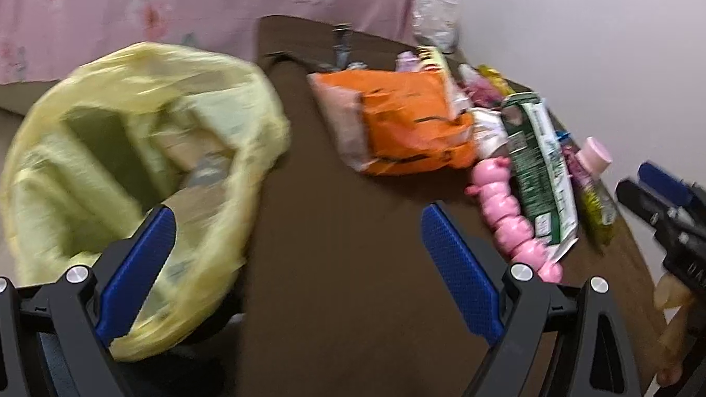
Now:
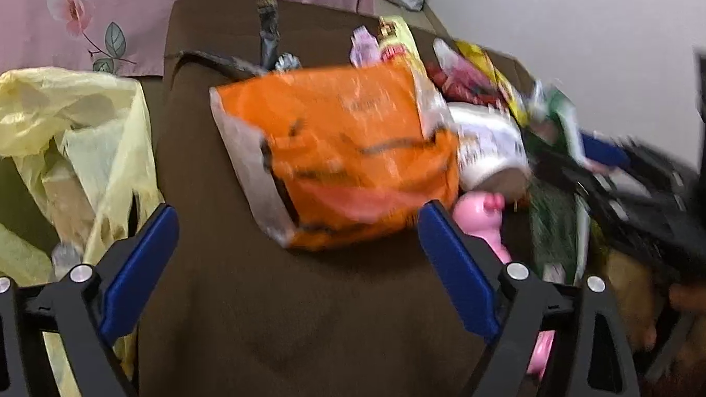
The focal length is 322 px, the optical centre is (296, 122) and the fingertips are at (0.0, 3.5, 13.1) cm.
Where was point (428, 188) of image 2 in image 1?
[456, 149]
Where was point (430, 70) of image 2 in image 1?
[457, 84]
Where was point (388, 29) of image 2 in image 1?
[425, 54]
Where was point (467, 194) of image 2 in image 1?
[482, 161]
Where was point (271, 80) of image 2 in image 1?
[350, 73]
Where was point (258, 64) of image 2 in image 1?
[336, 66]
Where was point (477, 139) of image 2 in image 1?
[491, 129]
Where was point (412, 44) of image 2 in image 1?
[444, 63]
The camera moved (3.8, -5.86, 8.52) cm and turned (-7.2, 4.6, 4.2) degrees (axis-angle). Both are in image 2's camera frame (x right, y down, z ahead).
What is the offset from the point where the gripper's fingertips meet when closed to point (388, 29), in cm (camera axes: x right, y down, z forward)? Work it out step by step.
In image 1: (425, 54)
Lens distortion: too large to triangulate
Depth by eye ≈ 32.4 cm
Right of the camera ≈ 9.8 cm
Down from the camera ≈ -9.9 cm
Offset = (right, down, depth) − fingertips = (9.8, -9.9, 32.4) − (0.0, 3.5, 13.1) = (9.8, -13.4, 19.3) cm
Between the fingers? no
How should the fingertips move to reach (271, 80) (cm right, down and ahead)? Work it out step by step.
In image 1: (350, 73)
Lens distortion: small
Corrected for the turn = (350, 73) rotated by (7.2, -4.6, -4.2) degrees = (320, 28)
Parallax in y = 28 − 80 = -52 px
Pixels from centre = 28 − 122 = -94 px
Depth = (focal length × move down − pixels from centre × move ahead) ÷ parallax = (322 × (-5.86) − (-94) × 8.52) ÷ (-52) = (-1886.92 − (-800.88)) ÷ (-52) = -1086.04 ÷ (-52) = 20.9 cm
Right of the camera = (x − centre x) × depth ÷ focal length = (271 − 296) × 20.9 ÷ 322 = -1.6 cm
Down from the camera = (y − centre y) × depth ÷ focal length = (80 − 122) × 20.9 ÷ 322 = -2.7 cm
Offset = (right, down, depth) − fingertips = (-1.6, -2.7, 20.9) − (0.0, 3.5, 13.1) = (-1.6, -6.2, 7.8) cm
Between the fingers? no
